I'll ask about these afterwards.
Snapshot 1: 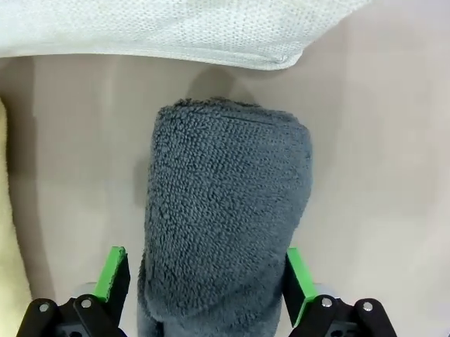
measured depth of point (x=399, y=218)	190 millimetres
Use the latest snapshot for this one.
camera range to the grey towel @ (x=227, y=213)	101 millimetres
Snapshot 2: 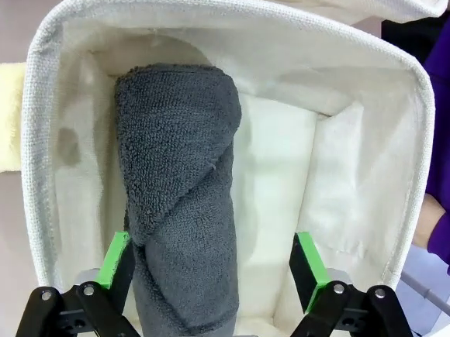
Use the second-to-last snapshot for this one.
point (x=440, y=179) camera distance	183 millimetres
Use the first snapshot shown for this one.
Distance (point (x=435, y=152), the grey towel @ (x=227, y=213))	184 millimetres
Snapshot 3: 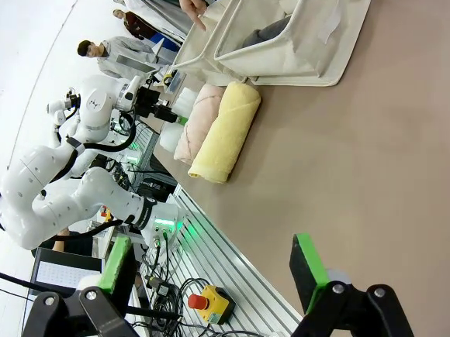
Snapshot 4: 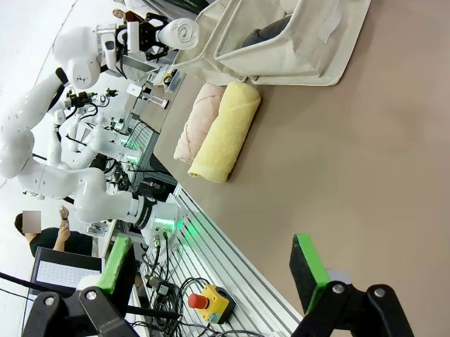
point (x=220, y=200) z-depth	594 millimetres
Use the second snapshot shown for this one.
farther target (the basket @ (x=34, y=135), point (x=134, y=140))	Point (x=134, y=140)
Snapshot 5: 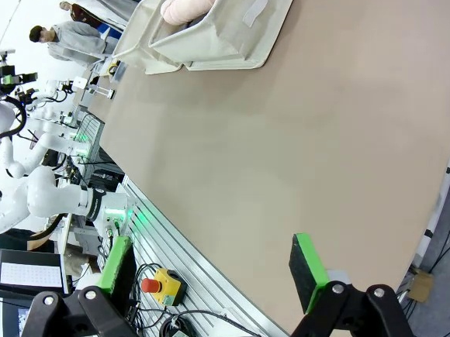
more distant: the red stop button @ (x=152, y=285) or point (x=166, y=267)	Point (x=166, y=267)
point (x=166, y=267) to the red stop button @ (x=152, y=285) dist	127 millimetres
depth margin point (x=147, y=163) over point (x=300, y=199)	350 millimetres
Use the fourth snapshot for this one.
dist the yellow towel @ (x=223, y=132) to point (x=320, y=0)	309 millimetres
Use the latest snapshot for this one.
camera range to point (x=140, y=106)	847 millimetres
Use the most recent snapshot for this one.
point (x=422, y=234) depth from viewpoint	217 millimetres
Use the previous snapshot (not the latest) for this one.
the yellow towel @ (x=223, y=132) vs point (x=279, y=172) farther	The yellow towel @ (x=223, y=132)
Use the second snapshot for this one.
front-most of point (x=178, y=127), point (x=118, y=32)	Point (x=118, y=32)
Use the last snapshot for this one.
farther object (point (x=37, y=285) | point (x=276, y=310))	Point (x=37, y=285)
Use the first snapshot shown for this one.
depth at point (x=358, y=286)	205 millimetres
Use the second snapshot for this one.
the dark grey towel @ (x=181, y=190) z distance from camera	162 millimetres
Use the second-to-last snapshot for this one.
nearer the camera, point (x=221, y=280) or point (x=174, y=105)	Point (x=221, y=280)
